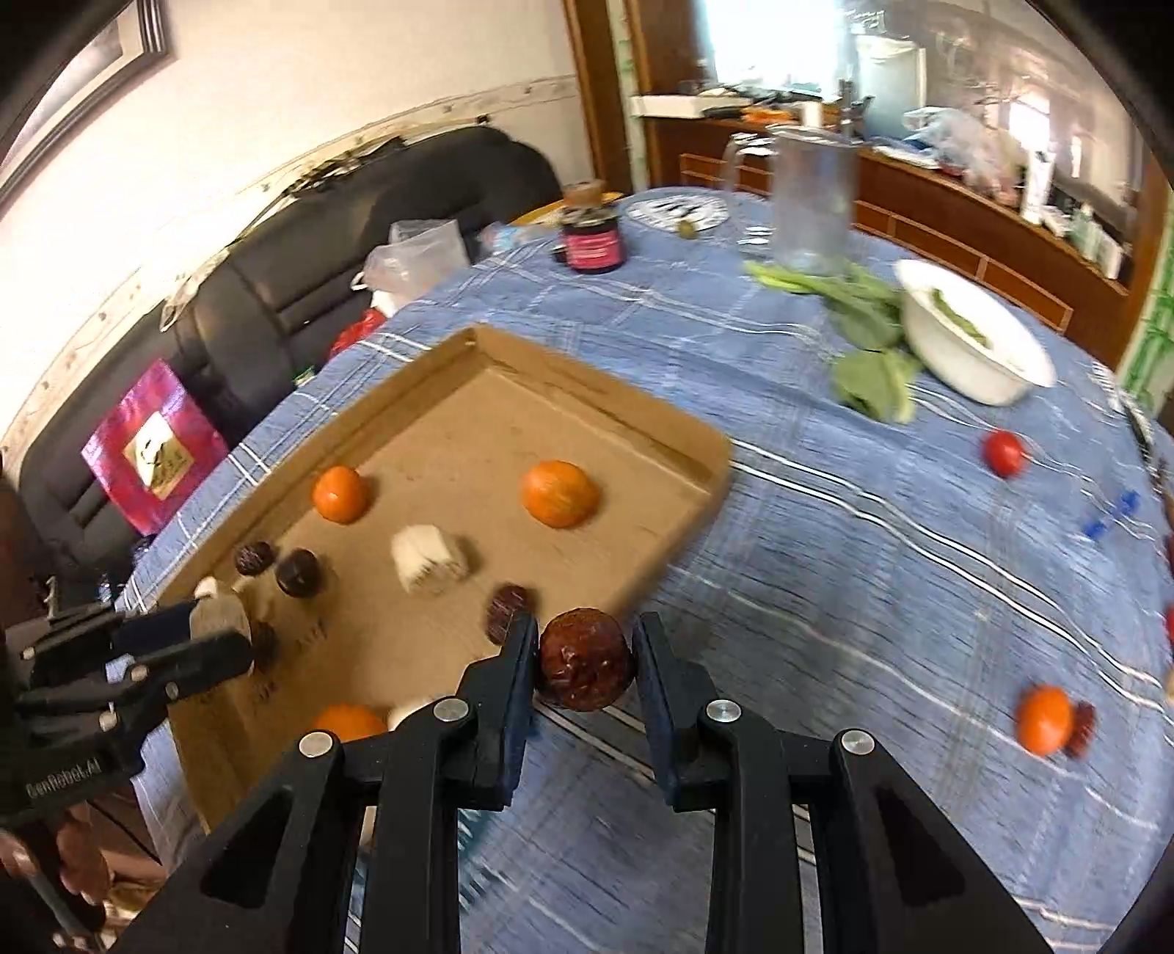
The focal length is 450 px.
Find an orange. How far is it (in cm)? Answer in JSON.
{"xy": [560, 494], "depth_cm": 20.0}
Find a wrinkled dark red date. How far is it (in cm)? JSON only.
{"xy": [585, 657], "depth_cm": 10.3}
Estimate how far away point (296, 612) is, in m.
0.209
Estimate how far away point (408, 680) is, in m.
0.181
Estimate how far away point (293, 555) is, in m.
0.208
